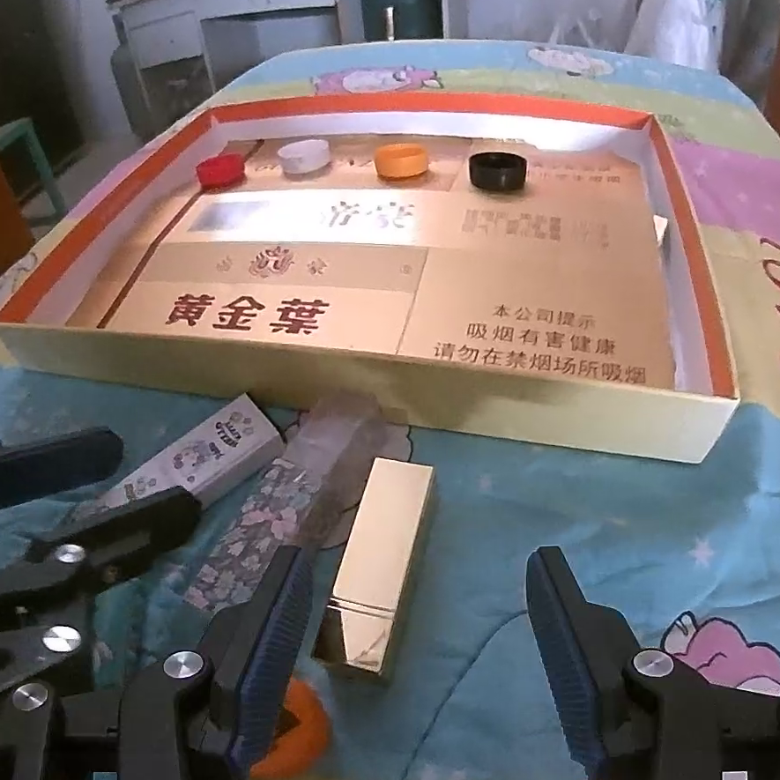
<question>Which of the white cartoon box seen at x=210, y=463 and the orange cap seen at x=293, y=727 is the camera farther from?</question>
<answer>the white cartoon box</answer>
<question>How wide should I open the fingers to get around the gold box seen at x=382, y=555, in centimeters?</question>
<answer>roughly 1.8 centimeters</answer>
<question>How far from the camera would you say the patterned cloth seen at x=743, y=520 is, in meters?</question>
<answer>roughly 0.149 meters</answer>
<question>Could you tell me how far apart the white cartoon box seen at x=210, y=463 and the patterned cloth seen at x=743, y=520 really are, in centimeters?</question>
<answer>roughly 17.2 centimeters</answer>
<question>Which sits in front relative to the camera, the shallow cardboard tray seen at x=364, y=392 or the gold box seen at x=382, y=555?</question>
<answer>the gold box</answer>
